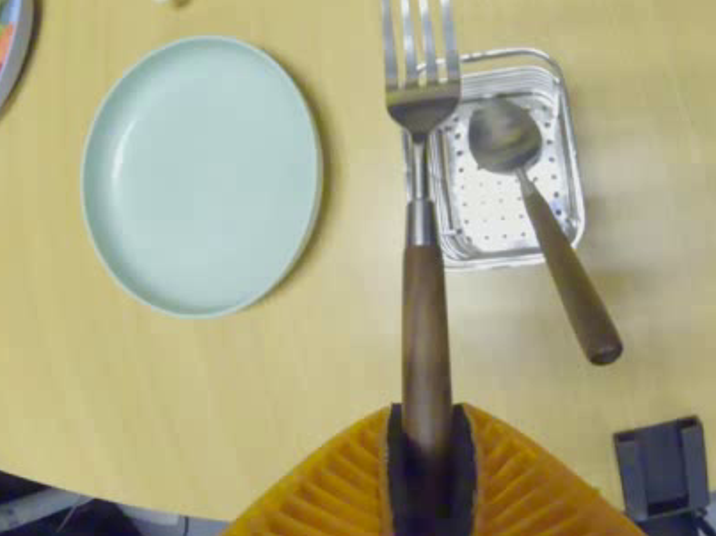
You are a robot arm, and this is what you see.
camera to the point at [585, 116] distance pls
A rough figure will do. approx. 300 millimeters
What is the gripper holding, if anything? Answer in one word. fork
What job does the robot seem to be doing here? moving cutlery on a table
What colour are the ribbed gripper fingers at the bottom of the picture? orange
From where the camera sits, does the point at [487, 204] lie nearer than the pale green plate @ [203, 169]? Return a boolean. true
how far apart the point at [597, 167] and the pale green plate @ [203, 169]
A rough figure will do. approx. 261 millimeters
